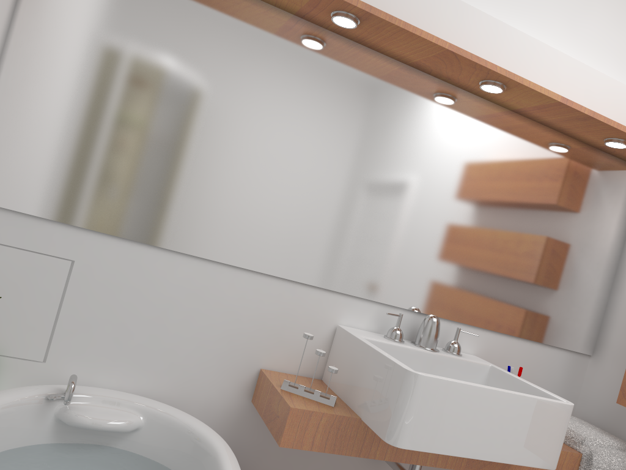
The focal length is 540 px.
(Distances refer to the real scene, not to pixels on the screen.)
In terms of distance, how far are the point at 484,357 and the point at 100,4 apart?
194 centimetres

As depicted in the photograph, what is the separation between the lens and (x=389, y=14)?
5.57 ft

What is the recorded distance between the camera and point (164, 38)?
1724 mm

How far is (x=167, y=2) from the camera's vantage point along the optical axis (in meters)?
1.72

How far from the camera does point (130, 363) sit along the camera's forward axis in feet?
5.87

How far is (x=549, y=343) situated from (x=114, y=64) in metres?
2.06

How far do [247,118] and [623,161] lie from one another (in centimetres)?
172

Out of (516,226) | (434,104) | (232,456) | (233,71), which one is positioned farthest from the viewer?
(516,226)

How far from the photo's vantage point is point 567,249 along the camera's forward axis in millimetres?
2369

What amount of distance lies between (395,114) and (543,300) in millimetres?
1061

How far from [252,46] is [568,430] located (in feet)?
6.13

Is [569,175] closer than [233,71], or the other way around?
[233,71]

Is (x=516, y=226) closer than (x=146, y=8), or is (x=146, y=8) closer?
(x=146, y=8)

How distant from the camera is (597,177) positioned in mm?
2390

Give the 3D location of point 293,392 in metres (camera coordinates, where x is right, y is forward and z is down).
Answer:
(-0.06, 1.76, 0.51)

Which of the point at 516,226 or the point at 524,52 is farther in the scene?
the point at 516,226

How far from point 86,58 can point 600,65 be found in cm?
207

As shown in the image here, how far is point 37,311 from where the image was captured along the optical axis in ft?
5.51

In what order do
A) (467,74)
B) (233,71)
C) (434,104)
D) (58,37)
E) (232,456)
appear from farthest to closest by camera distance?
(434,104) → (467,74) → (233,71) → (58,37) → (232,456)

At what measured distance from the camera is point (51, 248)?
168cm

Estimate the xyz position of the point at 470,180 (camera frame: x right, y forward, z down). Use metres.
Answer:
(0.63, 2.17, -0.22)

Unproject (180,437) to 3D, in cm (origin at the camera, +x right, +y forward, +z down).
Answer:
(-40, 164, 61)

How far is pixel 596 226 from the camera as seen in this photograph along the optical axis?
242 cm
